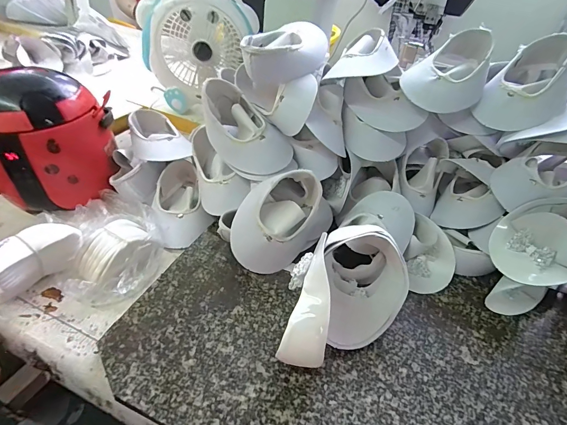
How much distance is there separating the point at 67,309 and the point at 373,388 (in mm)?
406

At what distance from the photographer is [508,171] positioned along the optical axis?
474 millimetres

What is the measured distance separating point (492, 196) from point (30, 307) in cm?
66.4

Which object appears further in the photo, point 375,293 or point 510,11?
point 510,11

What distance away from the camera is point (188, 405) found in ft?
1.23

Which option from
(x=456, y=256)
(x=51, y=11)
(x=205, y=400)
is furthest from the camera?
(x=51, y=11)

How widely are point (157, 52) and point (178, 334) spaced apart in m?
0.61

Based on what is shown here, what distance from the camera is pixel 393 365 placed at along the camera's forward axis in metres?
0.40

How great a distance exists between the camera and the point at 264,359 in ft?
1.34

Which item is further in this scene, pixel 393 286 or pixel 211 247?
pixel 211 247

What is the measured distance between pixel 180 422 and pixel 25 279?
0.29 meters

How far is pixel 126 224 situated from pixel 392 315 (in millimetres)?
415

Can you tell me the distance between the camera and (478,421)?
352 mm

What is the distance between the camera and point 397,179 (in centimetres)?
54.9

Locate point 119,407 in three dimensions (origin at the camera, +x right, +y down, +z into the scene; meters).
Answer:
(-0.184, 0.224, 0.410)

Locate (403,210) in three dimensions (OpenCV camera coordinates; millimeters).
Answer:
(182, -4, 492)

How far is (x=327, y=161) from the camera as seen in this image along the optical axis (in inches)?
21.30

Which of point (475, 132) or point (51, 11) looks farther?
point (51, 11)

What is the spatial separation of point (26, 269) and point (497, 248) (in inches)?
24.95

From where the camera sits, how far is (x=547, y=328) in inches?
16.93

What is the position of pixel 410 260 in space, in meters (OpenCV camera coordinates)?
(0.196, 0.074, 0.501)

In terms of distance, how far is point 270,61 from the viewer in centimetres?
47.2

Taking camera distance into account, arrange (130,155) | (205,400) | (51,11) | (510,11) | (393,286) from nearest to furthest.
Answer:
(205,400) < (393,286) < (130,155) < (51,11) < (510,11)
